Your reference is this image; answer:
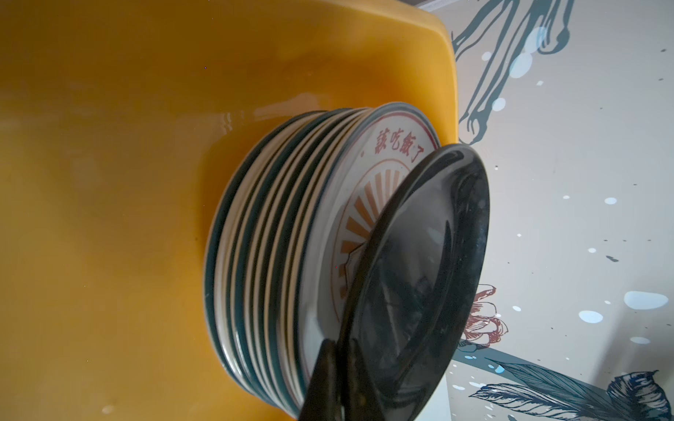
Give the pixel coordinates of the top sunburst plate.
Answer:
(368,200)

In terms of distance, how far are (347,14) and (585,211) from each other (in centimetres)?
32.4

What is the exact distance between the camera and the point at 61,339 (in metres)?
0.091

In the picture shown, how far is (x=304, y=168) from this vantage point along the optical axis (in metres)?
0.103

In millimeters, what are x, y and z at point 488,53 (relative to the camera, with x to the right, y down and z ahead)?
(147, -143, 238)

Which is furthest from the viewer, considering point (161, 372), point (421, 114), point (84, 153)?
point (421, 114)

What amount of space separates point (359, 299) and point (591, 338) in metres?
0.462

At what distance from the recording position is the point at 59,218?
8.6cm

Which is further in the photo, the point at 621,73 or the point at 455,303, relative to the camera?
the point at 621,73

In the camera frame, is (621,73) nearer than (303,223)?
No

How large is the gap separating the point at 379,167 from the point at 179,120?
9.7 cm

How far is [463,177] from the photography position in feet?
0.450

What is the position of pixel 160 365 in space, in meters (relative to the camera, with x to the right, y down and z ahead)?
(-0.083, 0.068, 0.117)

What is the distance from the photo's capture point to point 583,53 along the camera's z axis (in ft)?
0.667

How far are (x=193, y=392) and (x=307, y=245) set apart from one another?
10.5 centimetres

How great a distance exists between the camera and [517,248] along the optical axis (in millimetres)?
333

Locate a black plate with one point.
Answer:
[418,268]

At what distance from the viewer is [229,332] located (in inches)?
4.17

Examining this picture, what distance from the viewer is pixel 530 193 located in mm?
286
